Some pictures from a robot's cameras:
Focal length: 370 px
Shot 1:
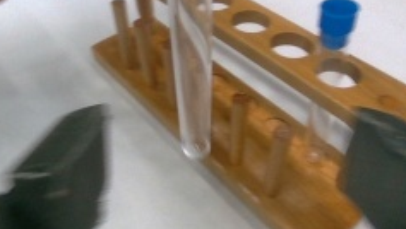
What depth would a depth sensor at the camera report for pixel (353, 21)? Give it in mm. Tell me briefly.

Around 163 millimeters.

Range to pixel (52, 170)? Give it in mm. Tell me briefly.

Maybe 65 millimeters.

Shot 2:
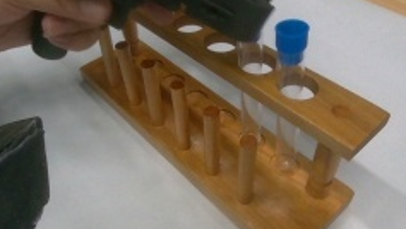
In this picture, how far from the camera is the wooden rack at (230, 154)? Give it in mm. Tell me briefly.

Around 263 millimeters.

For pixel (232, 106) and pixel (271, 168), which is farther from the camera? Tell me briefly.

Probably pixel (232, 106).

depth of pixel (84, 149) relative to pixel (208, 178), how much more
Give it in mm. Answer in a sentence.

I'd say 40 millimeters.

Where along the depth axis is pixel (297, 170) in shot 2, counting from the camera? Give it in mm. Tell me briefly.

Estimated at 253 millimeters.

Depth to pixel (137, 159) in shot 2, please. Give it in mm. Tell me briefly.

281 millimeters from the camera.

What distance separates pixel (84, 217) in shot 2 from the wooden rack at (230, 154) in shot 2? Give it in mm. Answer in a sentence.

The distance is about 108 millimeters.

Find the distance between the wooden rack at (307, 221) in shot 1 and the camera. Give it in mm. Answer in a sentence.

It's 210 millimeters away.

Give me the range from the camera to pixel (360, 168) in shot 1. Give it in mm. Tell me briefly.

Around 93 millimeters.

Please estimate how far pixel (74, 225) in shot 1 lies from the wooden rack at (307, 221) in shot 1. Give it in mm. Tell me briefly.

About 166 millimeters, straight-line.

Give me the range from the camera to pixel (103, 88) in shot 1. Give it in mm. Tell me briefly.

Roughly 305 millimeters.

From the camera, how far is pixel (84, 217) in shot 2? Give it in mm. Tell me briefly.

Somewhere near 247 millimeters.

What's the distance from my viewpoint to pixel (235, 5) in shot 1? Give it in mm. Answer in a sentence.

The camera is 228 millimeters from pixel (235, 5) in shot 1.

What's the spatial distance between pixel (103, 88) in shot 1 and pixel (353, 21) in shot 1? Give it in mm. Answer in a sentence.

It comes to 206 millimeters.

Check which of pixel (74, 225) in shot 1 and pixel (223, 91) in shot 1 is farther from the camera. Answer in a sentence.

That's pixel (223, 91) in shot 1.

